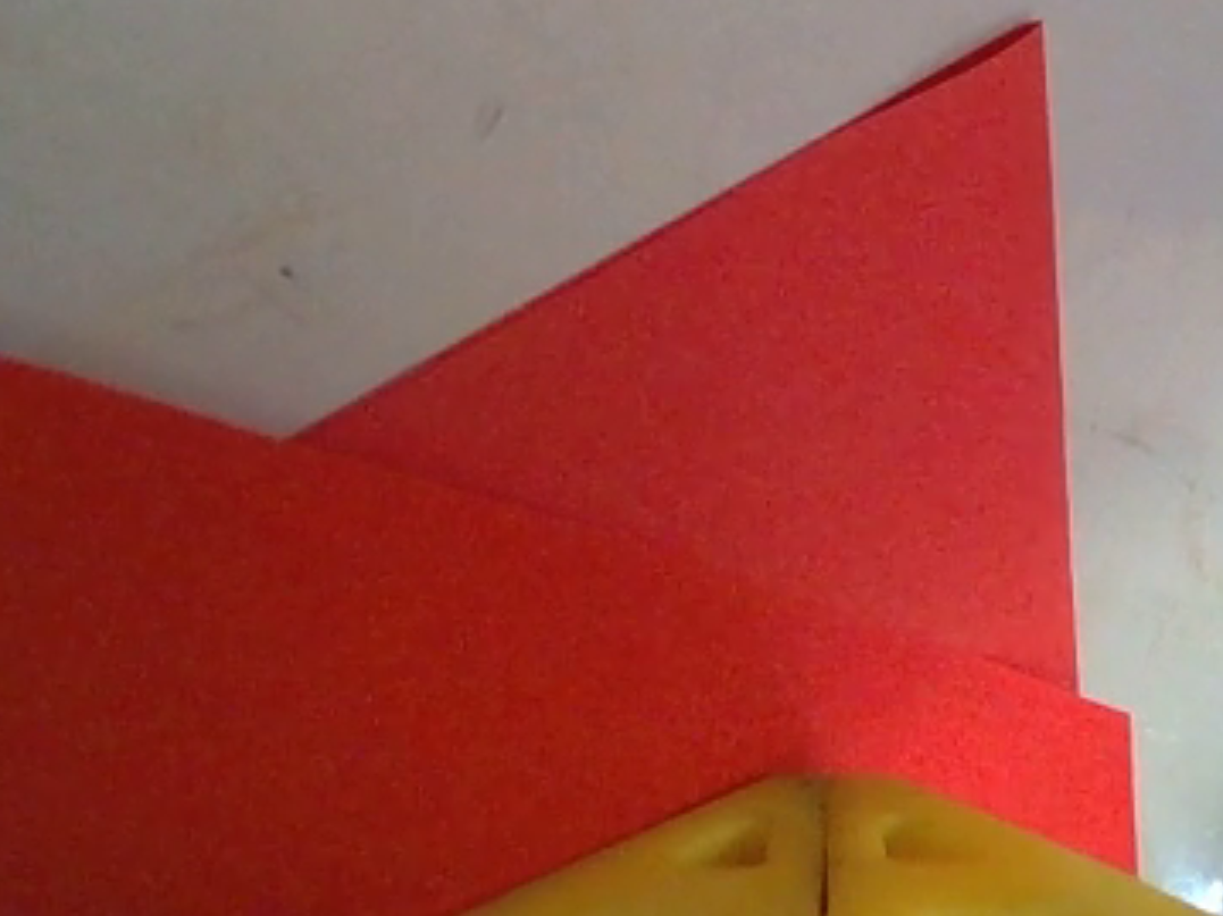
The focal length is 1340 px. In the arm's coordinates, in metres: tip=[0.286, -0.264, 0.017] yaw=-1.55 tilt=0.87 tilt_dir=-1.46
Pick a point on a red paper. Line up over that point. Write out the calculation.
Red paper: pixel (805, 393)
Going straight down, the gripper lands at: (795, 829)
Gap right in the image ≈ 0.000 m
Gap up in the image ≈ 0.034 m
Image right, in the arm's axes = (cos(yaw), sin(yaw)) = (cos(-1.55), sin(-1.55)) = (0.021, -1.000)
Image up, in the arm's axes = (-sin(yaw), cos(yaw)) = (1.000, 0.021)
Move = gap right * image right + gap up * image up = 0.000 * (0.021, -1.000) + 0.034 * (1.000, 0.021) = (0.034, 0.001) m
Goal = tip + move = (0.286, -0.264) + (0.034, 0.001) = (0.320, -0.263) m
Distance to move = sqrt(0.034^2 + 0.001^2) = 0.034 m
Lined up before the move (within 0.02 m)? 0.034 >= 0.02, so no
